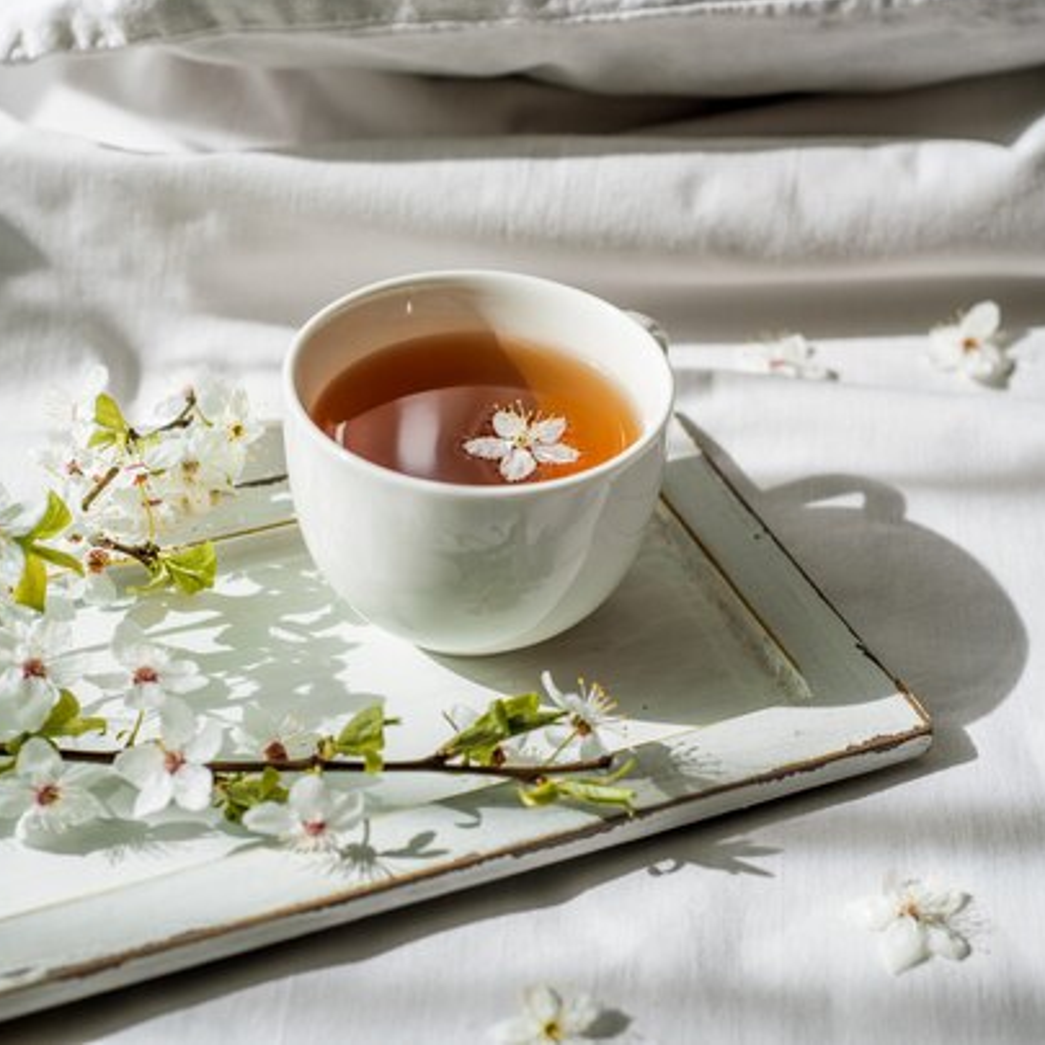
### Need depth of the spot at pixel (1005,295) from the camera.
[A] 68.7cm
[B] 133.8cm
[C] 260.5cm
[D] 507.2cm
A

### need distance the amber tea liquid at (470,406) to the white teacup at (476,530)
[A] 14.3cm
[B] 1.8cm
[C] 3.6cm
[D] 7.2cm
D

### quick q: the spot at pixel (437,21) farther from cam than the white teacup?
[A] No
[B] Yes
B

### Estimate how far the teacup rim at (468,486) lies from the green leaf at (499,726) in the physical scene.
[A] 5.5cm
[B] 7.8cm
A

